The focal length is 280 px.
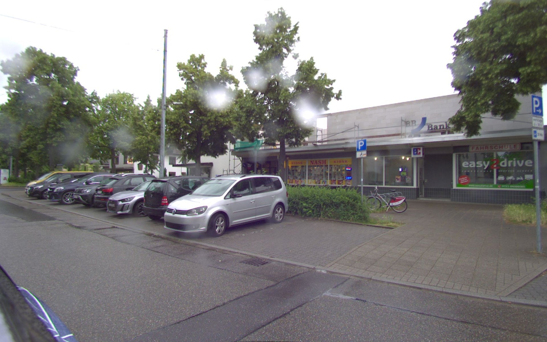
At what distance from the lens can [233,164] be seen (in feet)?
114

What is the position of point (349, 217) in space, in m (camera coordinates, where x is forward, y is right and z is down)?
(9.93, 2.80, 1.60)

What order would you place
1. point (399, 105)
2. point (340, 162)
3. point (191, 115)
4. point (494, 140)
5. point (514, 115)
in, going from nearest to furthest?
point (514, 115) < point (494, 140) < point (399, 105) < point (340, 162) < point (191, 115)

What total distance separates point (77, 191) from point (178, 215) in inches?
388

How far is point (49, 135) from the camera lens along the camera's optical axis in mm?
27707

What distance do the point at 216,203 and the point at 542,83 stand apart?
34.7 ft

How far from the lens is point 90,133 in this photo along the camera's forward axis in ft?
97.6

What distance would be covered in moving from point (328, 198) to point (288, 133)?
20.4 feet

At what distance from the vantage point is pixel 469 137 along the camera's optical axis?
15415 mm

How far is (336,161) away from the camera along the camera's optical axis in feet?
72.5

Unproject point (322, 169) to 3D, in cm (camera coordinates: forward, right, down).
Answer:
(2312, 435, -3)

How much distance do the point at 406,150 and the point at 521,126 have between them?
5.76 m

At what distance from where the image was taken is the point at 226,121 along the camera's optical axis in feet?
70.7

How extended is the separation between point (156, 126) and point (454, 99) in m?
20.4

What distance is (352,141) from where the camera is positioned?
20.9 meters

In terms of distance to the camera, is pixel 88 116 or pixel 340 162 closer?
pixel 340 162

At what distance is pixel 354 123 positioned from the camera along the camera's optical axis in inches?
820

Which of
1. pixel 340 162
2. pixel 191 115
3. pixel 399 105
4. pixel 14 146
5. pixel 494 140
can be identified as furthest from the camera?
pixel 14 146

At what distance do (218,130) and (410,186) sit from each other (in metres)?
15.1

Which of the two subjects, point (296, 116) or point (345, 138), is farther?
point (345, 138)

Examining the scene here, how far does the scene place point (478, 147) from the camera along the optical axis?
16310mm

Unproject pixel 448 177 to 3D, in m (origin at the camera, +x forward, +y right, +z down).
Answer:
(18.50, 11.69, 0.46)

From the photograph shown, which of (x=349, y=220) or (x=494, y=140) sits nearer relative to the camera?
(x=349, y=220)
